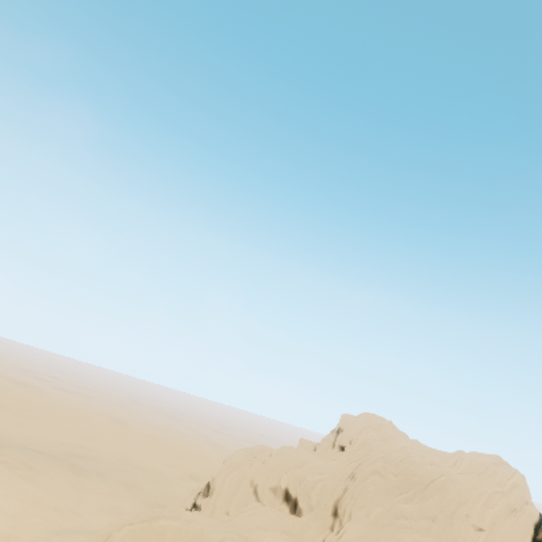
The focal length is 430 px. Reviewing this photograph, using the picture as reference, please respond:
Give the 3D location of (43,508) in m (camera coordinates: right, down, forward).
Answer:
(-29.03, 31.86, 62.04)

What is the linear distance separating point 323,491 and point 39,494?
41.4m

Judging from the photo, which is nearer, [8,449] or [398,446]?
[398,446]

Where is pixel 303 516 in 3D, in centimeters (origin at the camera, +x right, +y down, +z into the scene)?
(398, 2645, 4579)

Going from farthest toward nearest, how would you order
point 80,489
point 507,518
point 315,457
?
point 80,489 → point 315,457 → point 507,518

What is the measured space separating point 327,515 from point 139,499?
5062 centimetres

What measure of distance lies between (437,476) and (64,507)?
5137cm

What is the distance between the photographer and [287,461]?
169ft

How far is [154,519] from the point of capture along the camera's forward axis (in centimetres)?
3605

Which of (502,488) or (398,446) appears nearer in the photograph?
(502,488)

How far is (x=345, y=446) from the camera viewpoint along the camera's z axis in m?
59.3

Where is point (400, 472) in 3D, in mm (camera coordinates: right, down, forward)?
(15191, 23193, 47330)

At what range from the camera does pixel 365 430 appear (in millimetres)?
59764

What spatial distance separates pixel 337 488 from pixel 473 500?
15312 millimetres

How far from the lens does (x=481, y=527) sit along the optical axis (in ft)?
142

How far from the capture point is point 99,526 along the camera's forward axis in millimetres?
65209

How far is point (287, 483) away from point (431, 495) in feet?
53.0

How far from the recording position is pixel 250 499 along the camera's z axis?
51341mm

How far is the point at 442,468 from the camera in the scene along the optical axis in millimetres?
49152

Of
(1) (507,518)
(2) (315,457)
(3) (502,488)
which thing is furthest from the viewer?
(2) (315,457)

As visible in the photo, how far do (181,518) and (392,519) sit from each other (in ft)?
68.2

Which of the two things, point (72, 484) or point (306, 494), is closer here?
point (306, 494)

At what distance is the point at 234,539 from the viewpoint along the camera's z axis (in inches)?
1583
